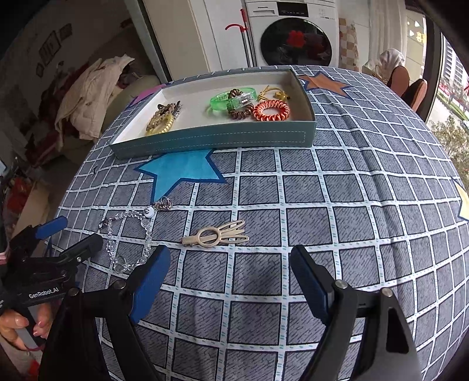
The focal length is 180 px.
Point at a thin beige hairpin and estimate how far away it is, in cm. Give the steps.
Position in the image: (228, 230)
Endpoints: (182, 243), (244, 230)
Apparent size = sqrt((244 - 182)^2 + (243 - 230)^2) = 63 px
Physical size: about 5.5 cm
Depth = focal length * physical size / apparent size = 180 * 5.5 / 63 = 15.7 cm
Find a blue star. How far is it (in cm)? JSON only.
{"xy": [171, 168], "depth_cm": 21.5}
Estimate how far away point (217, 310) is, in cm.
11.9
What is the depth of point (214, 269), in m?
0.138
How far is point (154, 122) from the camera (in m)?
0.258
